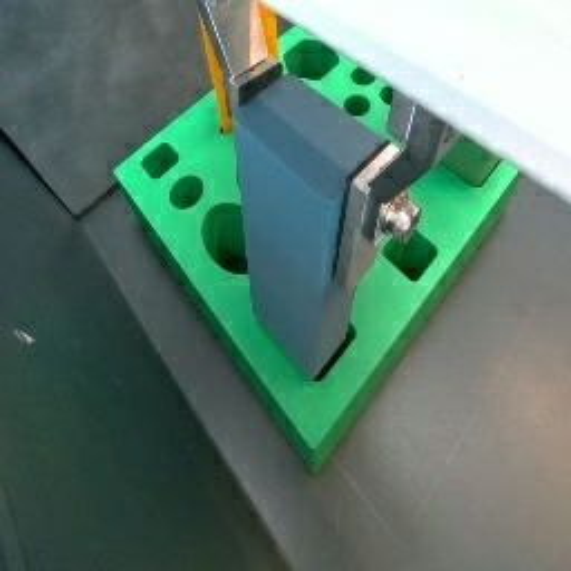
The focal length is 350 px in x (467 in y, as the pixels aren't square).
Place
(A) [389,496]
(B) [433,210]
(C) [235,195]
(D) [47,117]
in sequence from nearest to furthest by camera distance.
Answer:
(A) [389,496], (B) [433,210], (C) [235,195], (D) [47,117]

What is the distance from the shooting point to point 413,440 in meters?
0.223

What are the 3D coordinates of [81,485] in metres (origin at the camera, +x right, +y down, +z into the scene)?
(-0.066, 0.049, 0.115)

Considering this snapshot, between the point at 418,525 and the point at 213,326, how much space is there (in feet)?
0.533

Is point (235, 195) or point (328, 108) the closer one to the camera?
point (328, 108)

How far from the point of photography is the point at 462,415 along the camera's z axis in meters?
0.226

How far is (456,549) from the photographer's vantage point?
19.6 cm

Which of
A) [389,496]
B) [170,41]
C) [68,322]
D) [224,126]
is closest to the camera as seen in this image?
[68,322]

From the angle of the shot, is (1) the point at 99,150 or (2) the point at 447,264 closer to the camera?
(2) the point at 447,264

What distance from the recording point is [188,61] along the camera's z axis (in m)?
0.367

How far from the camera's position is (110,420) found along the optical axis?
0.157m

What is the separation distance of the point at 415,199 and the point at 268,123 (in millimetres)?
144

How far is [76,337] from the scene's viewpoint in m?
0.186

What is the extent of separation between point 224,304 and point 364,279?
89mm

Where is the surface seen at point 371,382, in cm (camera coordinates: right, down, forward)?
(5.5, 4.2, 20.8)

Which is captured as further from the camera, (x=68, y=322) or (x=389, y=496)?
(x=389, y=496)

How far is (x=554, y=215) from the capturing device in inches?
11.11

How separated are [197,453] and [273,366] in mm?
61

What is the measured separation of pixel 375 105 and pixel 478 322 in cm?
14.9

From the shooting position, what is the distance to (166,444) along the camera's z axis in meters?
0.183

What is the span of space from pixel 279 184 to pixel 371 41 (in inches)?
2.40

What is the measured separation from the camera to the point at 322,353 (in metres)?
0.182

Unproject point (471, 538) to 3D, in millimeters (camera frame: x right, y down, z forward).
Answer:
(110, 108, 198)
